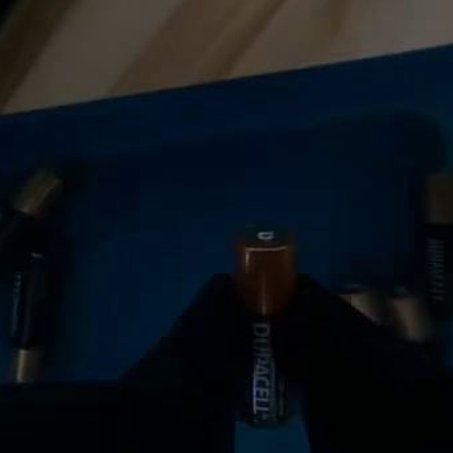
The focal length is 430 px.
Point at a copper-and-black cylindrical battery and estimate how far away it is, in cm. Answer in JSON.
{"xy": [264, 276], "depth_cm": 8.8}
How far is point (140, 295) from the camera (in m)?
0.153
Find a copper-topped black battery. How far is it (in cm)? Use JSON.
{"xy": [0, 243], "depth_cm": 14.4}
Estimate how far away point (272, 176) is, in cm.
14.4
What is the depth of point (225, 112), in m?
0.139
